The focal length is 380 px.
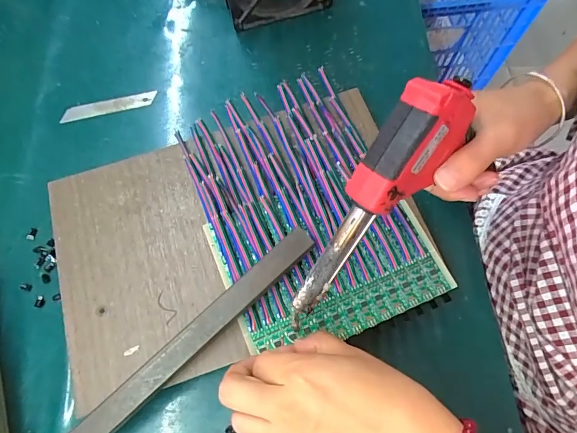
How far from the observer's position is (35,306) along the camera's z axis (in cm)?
33.5

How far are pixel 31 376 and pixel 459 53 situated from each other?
111.0cm

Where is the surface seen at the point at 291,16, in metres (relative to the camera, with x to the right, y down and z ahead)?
(0.004, -0.236, 0.452)

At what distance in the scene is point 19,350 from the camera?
0.324 m

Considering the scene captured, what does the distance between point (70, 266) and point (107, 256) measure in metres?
0.031

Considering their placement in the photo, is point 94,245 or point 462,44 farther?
point 462,44

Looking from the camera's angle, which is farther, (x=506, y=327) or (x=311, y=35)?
(x=311, y=35)

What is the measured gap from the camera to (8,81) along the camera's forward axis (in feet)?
1.395

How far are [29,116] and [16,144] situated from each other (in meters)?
0.035

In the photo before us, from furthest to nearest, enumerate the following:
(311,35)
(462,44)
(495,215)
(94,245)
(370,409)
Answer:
(462,44) → (311,35) → (495,215) → (94,245) → (370,409)

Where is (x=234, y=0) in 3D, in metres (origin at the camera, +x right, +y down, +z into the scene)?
(-0.059, -0.236, 0.419)

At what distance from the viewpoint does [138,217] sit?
33.3 cm

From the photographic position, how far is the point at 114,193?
1.121 ft

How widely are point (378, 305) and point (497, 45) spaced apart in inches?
38.54

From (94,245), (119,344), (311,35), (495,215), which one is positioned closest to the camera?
(119,344)

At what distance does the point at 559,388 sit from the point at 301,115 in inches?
12.54

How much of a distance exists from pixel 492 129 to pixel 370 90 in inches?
7.16

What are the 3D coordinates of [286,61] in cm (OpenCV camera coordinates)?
(-0.3, -17.4, 43.1)

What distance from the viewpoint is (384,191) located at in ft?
0.757

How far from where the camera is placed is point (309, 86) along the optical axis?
356 mm

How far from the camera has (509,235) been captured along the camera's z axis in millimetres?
366

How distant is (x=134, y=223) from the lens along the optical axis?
1.086ft

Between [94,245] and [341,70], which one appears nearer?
[94,245]
